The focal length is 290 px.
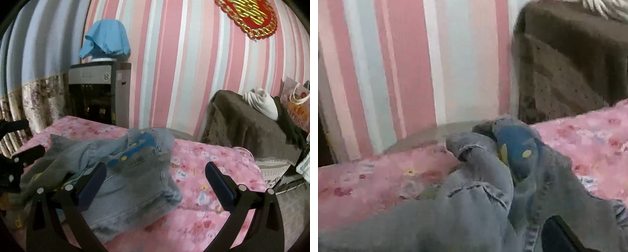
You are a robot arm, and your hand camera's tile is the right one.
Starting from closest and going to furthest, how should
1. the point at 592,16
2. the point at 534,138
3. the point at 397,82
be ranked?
1. the point at 534,138
2. the point at 592,16
3. the point at 397,82

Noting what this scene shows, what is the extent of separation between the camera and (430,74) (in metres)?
0.93

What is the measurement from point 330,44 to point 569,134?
2.275 feet

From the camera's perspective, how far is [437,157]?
1.565ft

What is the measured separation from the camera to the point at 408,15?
0.82 m

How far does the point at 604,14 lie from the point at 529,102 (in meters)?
0.41

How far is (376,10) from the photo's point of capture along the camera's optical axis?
0.78 metres

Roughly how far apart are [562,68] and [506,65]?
24.6 cm

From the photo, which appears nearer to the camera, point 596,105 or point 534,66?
point 596,105

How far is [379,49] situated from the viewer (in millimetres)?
832

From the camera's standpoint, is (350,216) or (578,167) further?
(578,167)

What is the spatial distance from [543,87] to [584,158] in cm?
50.3

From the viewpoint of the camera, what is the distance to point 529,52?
0.95 metres

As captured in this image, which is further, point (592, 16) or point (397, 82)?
point (397, 82)

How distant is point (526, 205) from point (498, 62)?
802 mm

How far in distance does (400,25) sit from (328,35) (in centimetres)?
21.6

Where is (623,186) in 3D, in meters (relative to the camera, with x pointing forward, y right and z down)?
(0.391, 0.230, 0.086)

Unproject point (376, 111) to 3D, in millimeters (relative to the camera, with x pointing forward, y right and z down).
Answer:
(914, -314, -48)

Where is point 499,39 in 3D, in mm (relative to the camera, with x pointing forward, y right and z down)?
(960, 98, -292)

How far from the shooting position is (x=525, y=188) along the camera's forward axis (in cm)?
25.8

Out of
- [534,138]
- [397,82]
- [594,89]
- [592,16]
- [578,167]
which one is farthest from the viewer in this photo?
[397,82]

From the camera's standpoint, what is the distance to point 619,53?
2.003 ft

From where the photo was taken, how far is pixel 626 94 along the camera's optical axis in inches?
25.10
